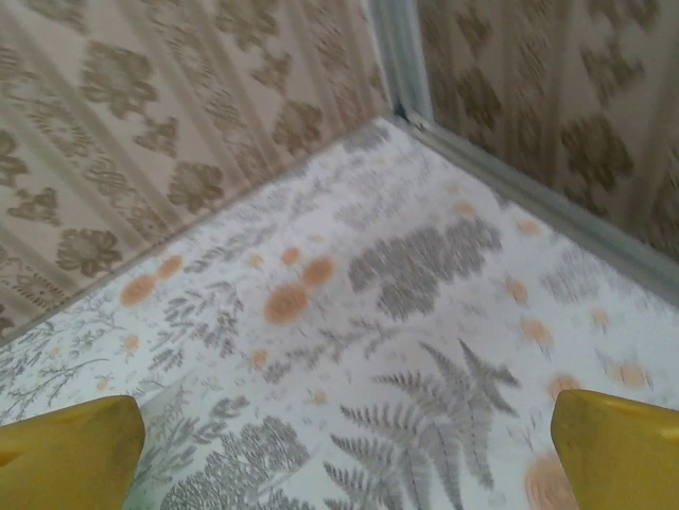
The distance between the lens and pixel (317,361) is 31.8 cm.
Of pixel (250,370) and pixel (422,153), the camera is farther from pixel (422,153).
Pixel (495,109) has a depth from the camera of 42.1 cm.
Relative to the camera, pixel (599,284) sits at a depth of 29.0 cm.
Measured in 3D, the distance from pixel (317,361) to pixel (250,370) is 5.7 cm.
A straight line from pixel (422,153) to pixel (134,370) would be 35.1 cm long.
Looking at pixel (641,356) and pixel (134,370), the camera sits closer to pixel (641,356).
